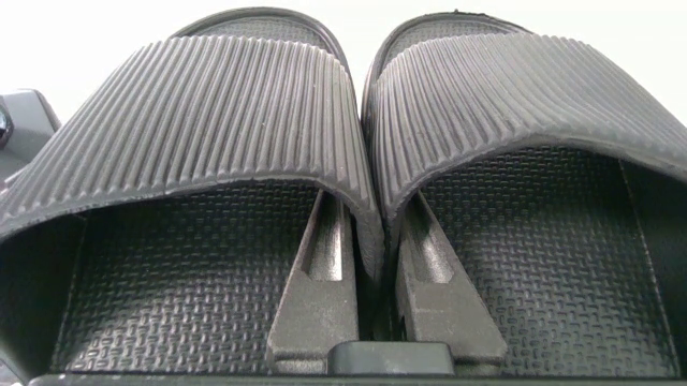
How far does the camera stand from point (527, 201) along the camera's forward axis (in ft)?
0.404

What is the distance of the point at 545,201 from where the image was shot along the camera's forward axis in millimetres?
123

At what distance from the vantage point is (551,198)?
123 mm

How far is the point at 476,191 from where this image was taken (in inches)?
4.60

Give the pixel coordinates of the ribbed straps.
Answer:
(215,118)

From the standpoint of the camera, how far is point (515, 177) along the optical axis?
0.124 metres

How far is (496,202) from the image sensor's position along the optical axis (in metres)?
0.117

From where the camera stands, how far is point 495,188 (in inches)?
4.75
